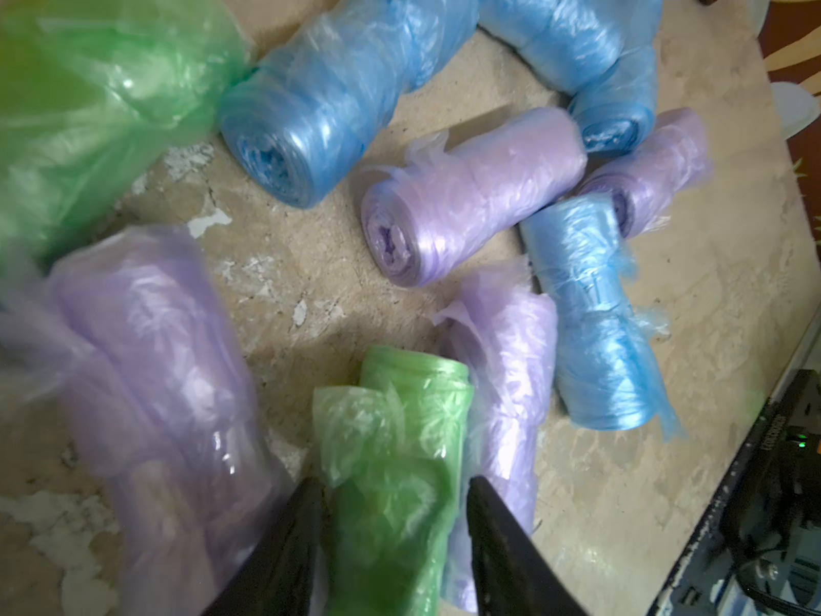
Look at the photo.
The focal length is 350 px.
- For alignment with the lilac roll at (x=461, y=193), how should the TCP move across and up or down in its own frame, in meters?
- Move the gripper 0.021 meters to the right and 0.067 meters up.
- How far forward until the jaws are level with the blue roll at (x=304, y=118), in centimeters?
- The blue roll at (x=304, y=118) is 3.9 centimeters ahead.
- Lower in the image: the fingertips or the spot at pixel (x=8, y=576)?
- The spot at pixel (x=8, y=576) is lower in the image.
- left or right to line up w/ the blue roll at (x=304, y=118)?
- From what I can see, left.
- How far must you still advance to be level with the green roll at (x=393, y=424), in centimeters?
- 1.0 centimeters in the pointing direction.
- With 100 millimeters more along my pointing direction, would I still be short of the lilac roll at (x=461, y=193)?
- no
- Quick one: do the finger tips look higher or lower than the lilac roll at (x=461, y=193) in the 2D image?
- In the 2D image, the finger tips appear lower than the lilac roll at (x=461, y=193).
